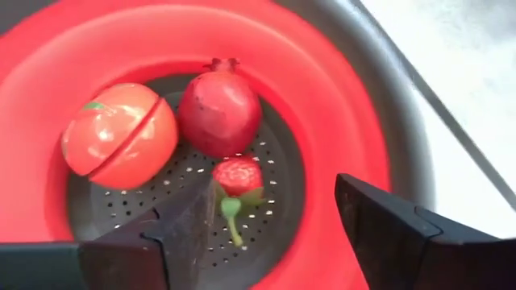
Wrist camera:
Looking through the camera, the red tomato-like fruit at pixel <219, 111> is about 13.3 centimeters away.
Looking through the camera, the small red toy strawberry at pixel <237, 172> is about 14.4 centimeters away.
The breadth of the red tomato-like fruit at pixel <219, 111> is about 4.5 centimeters.
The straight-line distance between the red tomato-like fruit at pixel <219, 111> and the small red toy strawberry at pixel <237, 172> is 3.5 centimeters.
